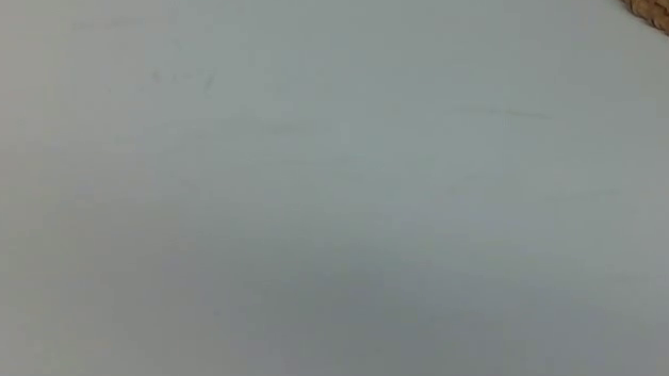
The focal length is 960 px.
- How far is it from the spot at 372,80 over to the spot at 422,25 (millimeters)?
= 32
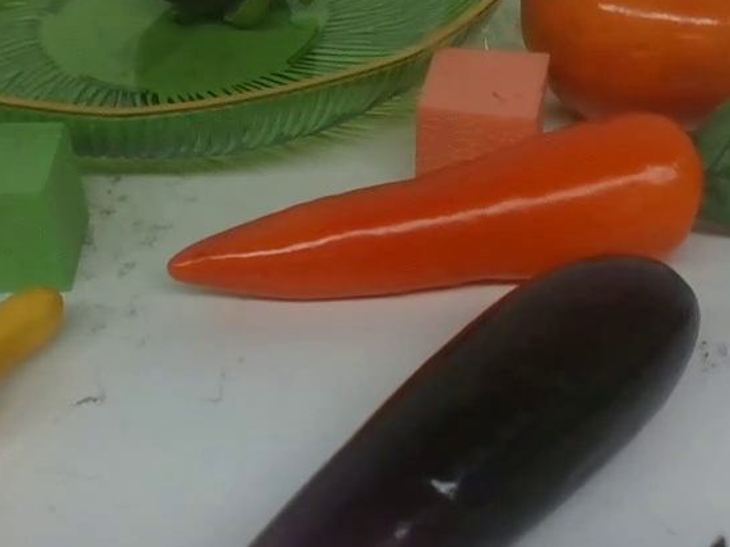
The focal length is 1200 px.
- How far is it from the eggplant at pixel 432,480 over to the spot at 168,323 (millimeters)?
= 117
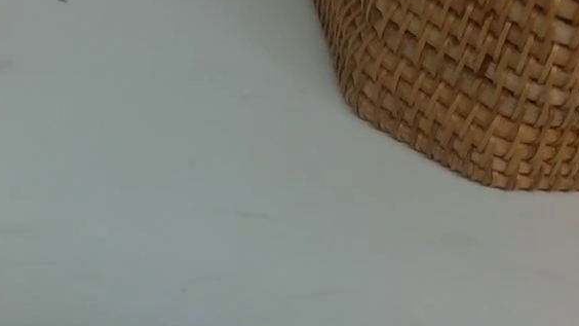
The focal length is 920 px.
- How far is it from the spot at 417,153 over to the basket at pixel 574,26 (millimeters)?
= 75
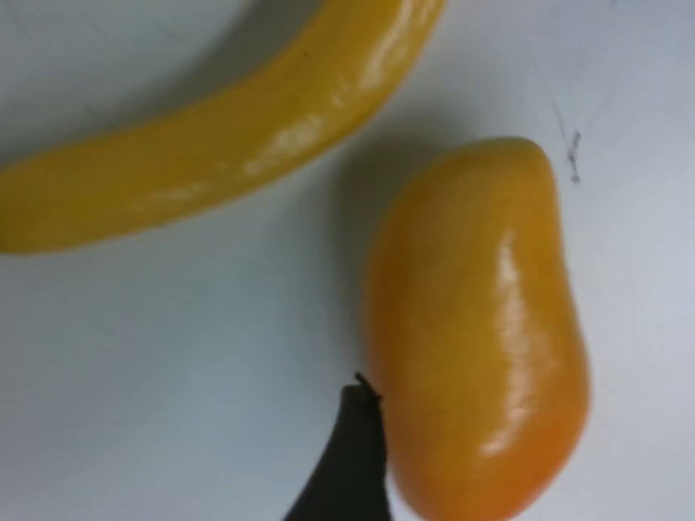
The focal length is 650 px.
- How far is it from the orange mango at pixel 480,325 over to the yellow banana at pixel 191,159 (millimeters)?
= 91
